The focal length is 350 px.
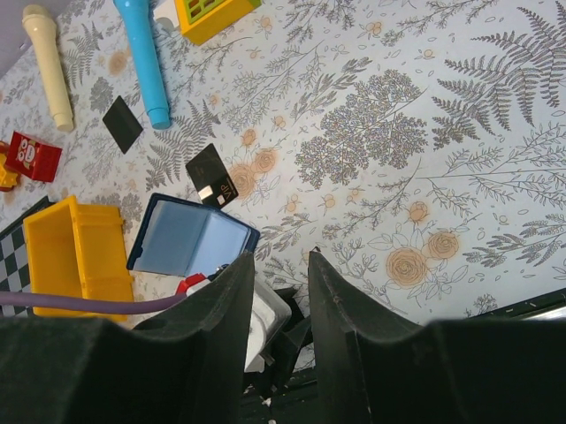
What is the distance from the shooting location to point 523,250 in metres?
0.305

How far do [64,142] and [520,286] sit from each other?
693 millimetres

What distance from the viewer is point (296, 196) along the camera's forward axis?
40.4cm

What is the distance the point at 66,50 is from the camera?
0.613 meters

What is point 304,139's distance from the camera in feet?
1.322

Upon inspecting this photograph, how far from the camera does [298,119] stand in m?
0.408

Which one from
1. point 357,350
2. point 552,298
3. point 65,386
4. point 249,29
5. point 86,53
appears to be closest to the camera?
point 65,386

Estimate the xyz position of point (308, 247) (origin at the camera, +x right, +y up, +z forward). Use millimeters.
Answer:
(28, -37, 394)

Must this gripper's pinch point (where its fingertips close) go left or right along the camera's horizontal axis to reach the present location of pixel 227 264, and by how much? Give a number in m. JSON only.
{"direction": "left", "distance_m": 0.063}

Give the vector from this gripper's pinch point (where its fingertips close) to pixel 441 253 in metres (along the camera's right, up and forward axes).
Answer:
(0.154, -0.017, 0.184)

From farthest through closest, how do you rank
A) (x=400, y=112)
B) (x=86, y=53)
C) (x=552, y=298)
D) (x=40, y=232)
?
(x=86, y=53)
(x=40, y=232)
(x=400, y=112)
(x=552, y=298)

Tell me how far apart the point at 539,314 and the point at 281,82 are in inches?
13.99

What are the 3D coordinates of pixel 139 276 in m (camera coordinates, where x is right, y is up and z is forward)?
(-0.212, -0.090, 0.507)

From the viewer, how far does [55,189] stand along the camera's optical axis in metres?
0.607

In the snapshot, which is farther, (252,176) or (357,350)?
(252,176)

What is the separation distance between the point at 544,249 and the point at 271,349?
0.250 meters

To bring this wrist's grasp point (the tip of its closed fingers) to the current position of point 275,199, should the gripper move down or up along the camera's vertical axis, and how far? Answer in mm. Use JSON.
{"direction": "up", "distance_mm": 39}

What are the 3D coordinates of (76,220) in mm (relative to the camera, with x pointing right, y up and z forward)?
(-273, -6, 454)

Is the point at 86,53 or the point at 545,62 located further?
the point at 86,53

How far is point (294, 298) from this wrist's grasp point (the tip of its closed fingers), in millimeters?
261

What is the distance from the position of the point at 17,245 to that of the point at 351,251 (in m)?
0.600

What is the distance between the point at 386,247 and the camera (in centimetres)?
35.6

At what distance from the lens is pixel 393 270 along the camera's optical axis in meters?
0.352

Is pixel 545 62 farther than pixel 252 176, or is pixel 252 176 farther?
pixel 252 176

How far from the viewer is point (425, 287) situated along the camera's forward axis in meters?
0.338

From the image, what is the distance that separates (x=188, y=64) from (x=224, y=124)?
0.378 ft

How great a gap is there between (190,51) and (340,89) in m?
0.236
